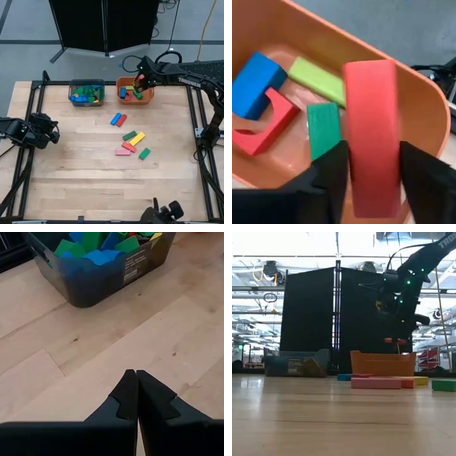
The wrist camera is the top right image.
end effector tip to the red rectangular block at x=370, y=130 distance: 19 millimetres.
